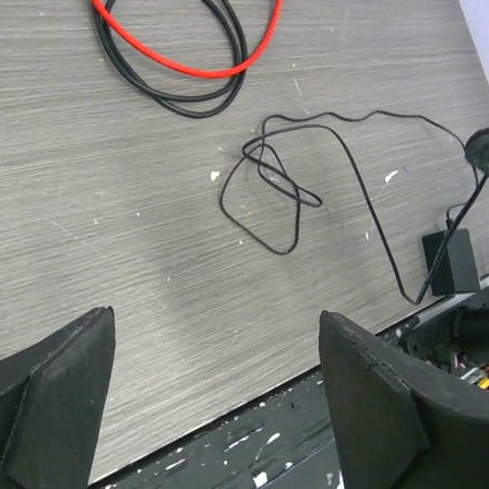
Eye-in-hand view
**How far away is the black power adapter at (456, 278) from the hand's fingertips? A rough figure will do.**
44 cm.

